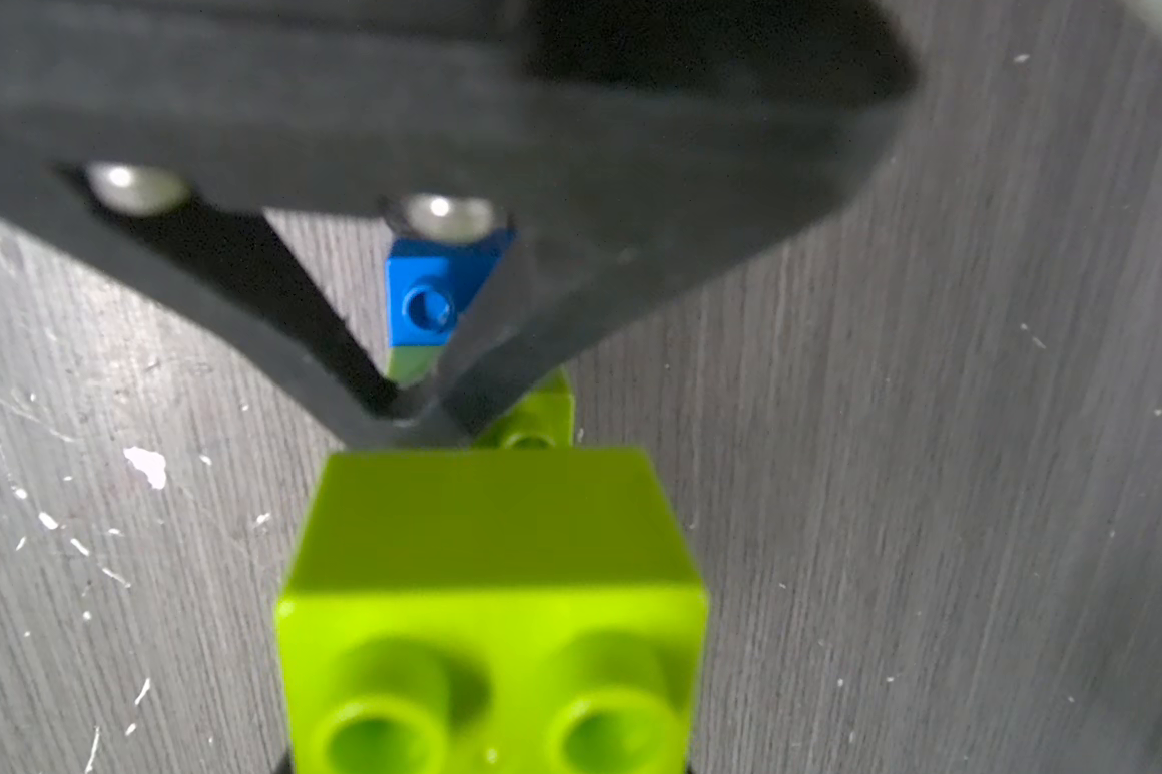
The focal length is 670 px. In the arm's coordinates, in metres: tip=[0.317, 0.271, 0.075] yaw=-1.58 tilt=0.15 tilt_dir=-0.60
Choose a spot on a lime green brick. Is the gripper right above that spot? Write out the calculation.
Lime green brick: at (493, 604)
Going straight down, the gripper lands at: (488, 459)
Error right in the image ≈ -0.004 m
Error up in the image ≈ 0.043 m, ignoring height (the point only appears below the landing spot because of the viewpoint)
Image right, in the arm's axes = (cos(yaw), sin(yaw)) = (cos(-1.58), sin(-1.58)) = (-0.009, -1.000)
Image up, in the arm's axes = (-sin(yaw), cos(yaw)) = (1.000, -0.009)
Move = error right × image right + error up × image up = -0.004 × (-0.009, -1.000) + 0.043 × (1.000, -0.009) = (0.043, 0.004) m
New position = tip + move = (0.317, 0.271) + (0.043, 0.004) = (0.360, 0.275) m
Length of the move = √(0.043² + 0.004²) = 0.043 m
Lined up (within 0.02 m)? 0.043 ≥ 0.02, so no
